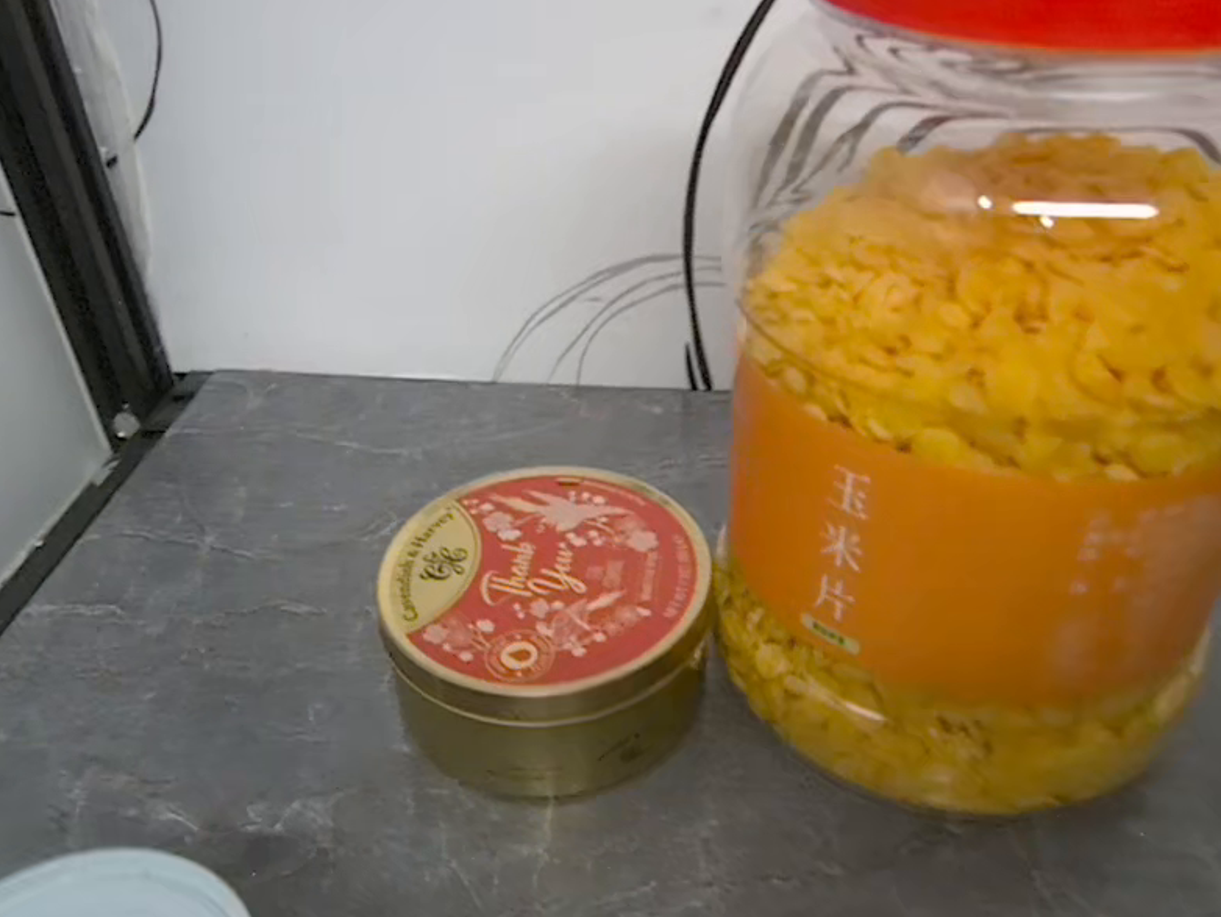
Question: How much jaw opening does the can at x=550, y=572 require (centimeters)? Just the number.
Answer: 9.0

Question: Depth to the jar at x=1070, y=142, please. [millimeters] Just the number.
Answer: 189

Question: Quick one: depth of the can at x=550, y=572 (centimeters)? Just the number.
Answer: 30.3

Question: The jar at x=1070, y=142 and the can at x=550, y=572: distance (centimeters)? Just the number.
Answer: 16.6

